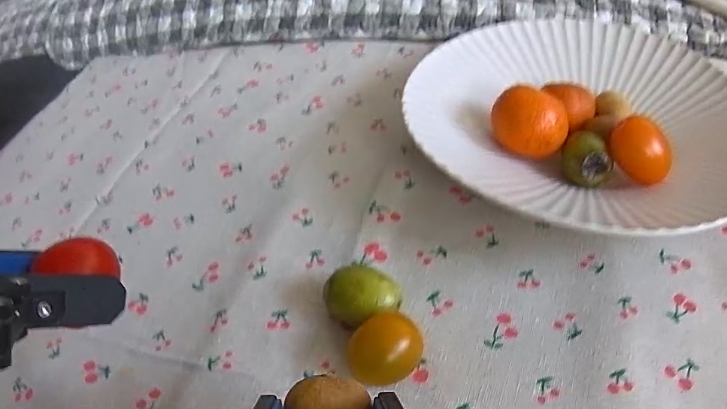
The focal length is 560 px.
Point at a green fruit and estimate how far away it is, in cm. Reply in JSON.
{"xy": [355, 290], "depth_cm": 24.5}
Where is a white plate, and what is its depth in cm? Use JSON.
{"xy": [723, 147], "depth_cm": 25.5}
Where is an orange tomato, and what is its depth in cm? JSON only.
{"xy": [639, 147], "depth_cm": 25.4}
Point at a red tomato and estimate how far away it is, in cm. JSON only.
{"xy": [75, 256], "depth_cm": 20.0}
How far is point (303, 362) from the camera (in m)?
0.250
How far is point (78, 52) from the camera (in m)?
0.570
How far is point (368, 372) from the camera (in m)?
0.227
